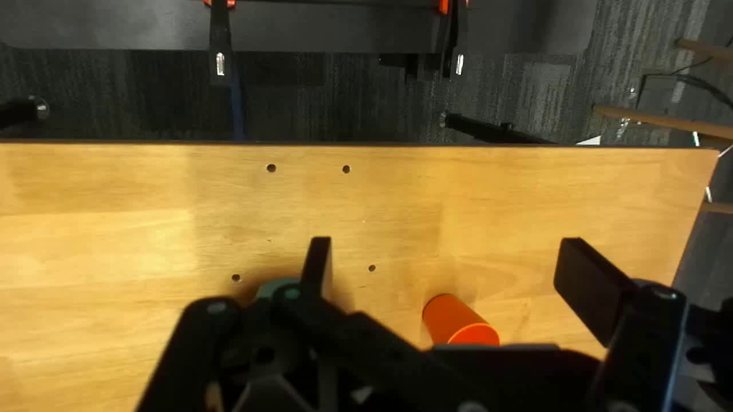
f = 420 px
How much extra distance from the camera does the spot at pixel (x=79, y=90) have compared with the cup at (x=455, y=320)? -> 55.6 centimeters
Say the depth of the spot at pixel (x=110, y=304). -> 44.9 centimeters
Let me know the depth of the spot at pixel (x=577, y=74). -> 146.8 centimeters
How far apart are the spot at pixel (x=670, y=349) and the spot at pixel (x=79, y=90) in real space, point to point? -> 130.2 centimeters
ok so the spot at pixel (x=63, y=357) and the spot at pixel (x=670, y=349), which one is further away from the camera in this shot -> the spot at pixel (x=63, y=357)
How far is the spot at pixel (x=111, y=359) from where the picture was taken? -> 47.1 centimeters
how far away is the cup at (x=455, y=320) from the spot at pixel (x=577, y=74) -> 129.4 centimeters
